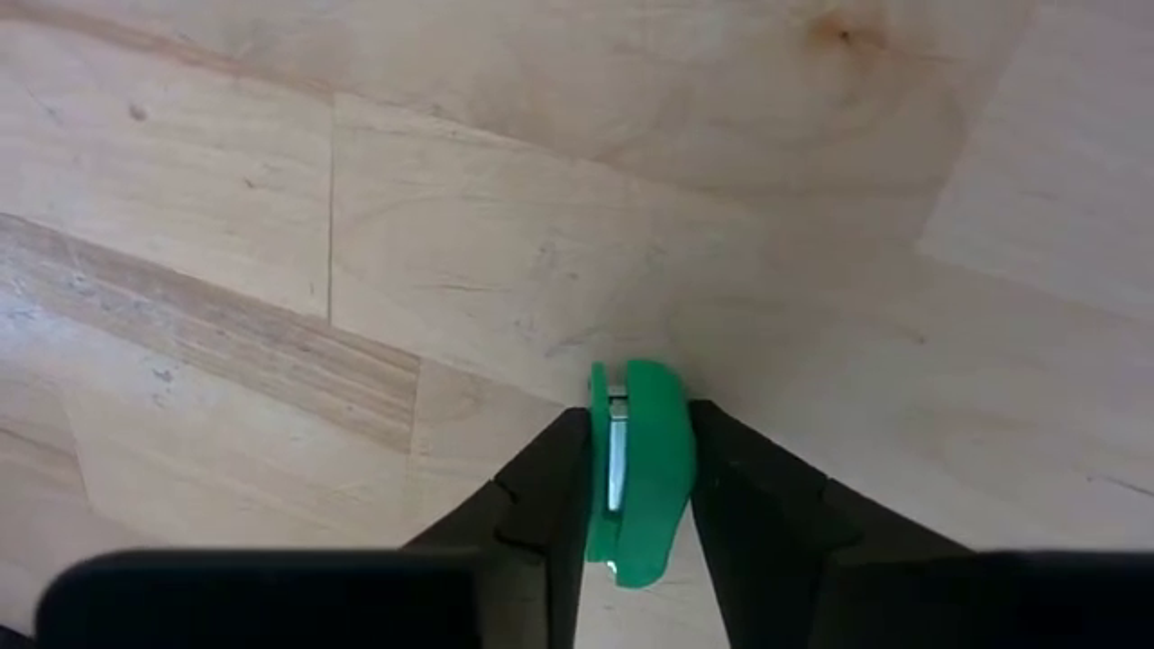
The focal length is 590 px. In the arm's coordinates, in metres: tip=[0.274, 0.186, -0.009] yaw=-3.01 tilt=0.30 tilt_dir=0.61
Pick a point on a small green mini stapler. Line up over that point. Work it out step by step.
Small green mini stapler: pixel (635, 473)
Spot straight below the gripper: (635, 428)
Gap right in the picture ≈ 0.004 m
Gap up in the picture ≈ 0.007 m, after correcting for the viewing angle (in raw pixels, the point is below the landing spot)
Picture right, in the arm's axes = (cos(yaw), sin(yaw)) = (cos(-3.01), sin(-3.01)) = (-0.991, -0.131)
Picture up, in the arm's axes = (-sin(yaw), cos(yaw)) = (0.131, -0.991)
Move = gap right × picture right + gap up × picture up = 0.004 × (-0.991, -0.131) + 0.007 × (0.131, -0.991) = (-0.003, -0.007) m
Goal = tip + move = (0.274, 0.186) + (-0.003, -0.007) = (0.271, 0.179) m
Distance to move = √((-0.003)² + (-0.007)²) = 0.008 m
Lined up before the move (within 0.02 m)? 0.008 < 0.02, so yes
